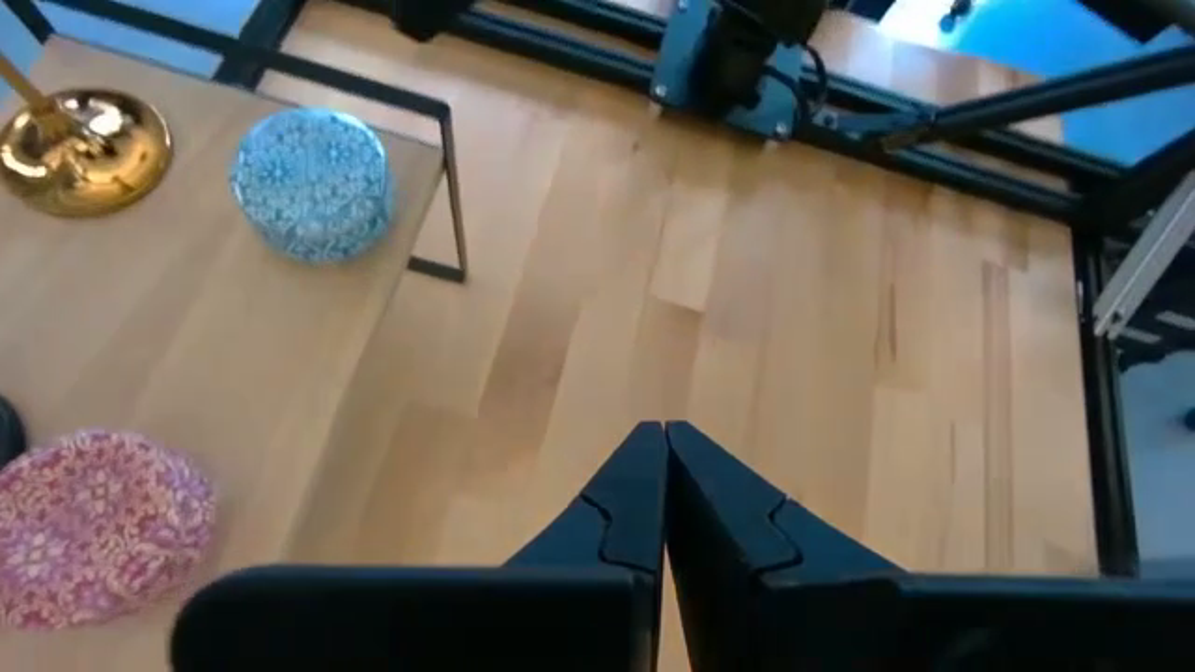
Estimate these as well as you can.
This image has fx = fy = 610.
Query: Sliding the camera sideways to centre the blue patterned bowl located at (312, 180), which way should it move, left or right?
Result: Left
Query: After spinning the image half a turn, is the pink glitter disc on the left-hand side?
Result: No
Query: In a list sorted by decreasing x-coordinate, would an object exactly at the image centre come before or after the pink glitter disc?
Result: Before
